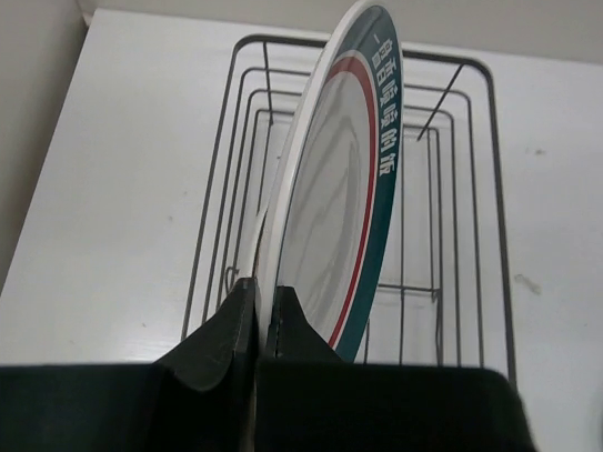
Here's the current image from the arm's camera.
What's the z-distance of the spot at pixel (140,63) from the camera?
around 54.1 centimetres
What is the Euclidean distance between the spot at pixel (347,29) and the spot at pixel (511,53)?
around 53.2 centimetres
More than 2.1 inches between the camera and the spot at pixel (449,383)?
nope
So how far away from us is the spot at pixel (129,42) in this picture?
around 55.2 centimetres
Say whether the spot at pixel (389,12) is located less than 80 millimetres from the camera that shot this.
nope
